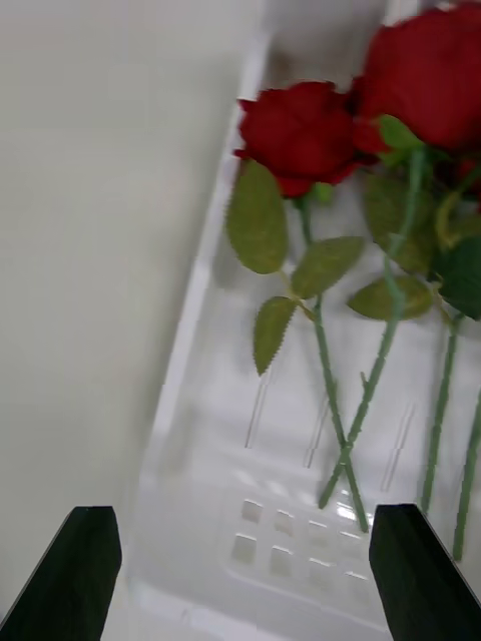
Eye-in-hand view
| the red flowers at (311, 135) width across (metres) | 0.06 |
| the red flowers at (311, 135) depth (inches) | 9 |
